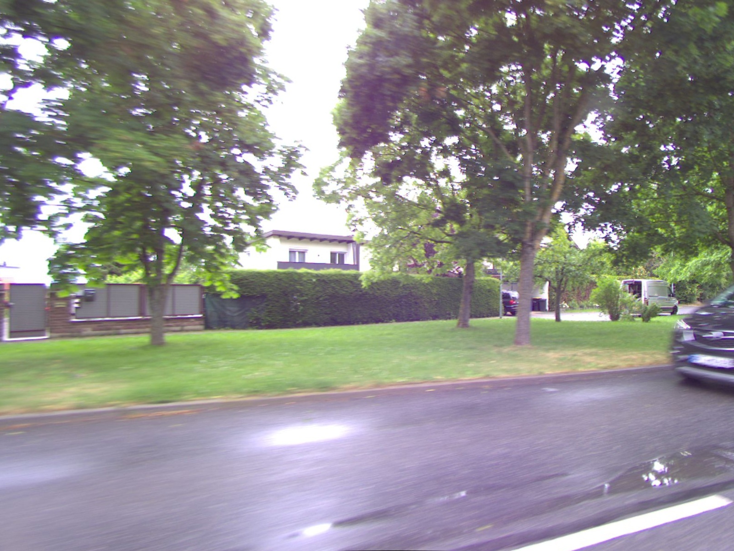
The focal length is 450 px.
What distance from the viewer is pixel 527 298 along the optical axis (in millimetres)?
10187

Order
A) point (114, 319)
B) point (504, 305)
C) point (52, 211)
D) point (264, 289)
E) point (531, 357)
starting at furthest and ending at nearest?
point (504, 305) → point (264, 289) → point (114, 319) → point (52, 211) → point (531, 357)

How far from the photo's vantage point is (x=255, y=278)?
788 inches

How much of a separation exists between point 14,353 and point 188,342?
3.84 metres

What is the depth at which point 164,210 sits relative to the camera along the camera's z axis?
43.2 ft

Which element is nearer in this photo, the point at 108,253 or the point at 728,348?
the point at 728,348

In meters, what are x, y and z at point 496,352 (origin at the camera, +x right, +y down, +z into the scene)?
(2.56, 1.46, 8.73)

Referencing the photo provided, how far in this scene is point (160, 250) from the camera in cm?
1315

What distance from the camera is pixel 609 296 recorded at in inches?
895

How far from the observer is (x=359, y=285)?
23.0 meters

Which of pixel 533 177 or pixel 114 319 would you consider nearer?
pixel 533 177

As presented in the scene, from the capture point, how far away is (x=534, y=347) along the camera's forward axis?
907cm

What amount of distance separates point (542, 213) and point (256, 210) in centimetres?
838

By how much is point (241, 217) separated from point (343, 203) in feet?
11.6

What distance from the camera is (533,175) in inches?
407

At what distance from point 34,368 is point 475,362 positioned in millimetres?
7631

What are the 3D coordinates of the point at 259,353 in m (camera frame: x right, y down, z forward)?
(-2.12, 1.49, 9.14)

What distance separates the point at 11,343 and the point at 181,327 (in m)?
5.80

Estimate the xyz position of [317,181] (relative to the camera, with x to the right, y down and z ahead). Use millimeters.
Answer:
(-1598, -2985, 15067)

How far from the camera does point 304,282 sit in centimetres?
2122

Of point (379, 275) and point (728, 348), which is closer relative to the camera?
point (728, 348)

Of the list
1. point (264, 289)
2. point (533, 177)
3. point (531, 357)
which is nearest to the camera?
point (531, 357)

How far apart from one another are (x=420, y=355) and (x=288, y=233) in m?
29.2
